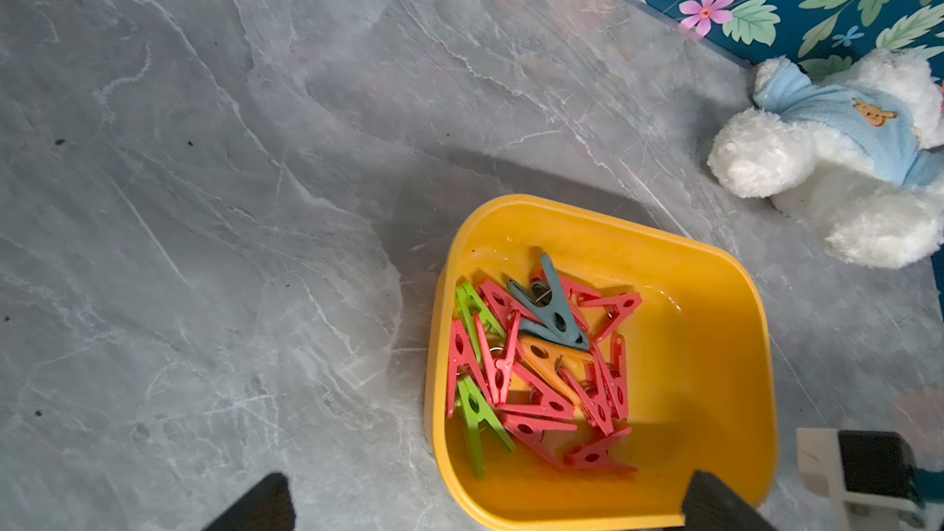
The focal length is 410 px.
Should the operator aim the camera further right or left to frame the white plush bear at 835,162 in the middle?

Right

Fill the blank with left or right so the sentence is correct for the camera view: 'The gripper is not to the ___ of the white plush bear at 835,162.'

Right

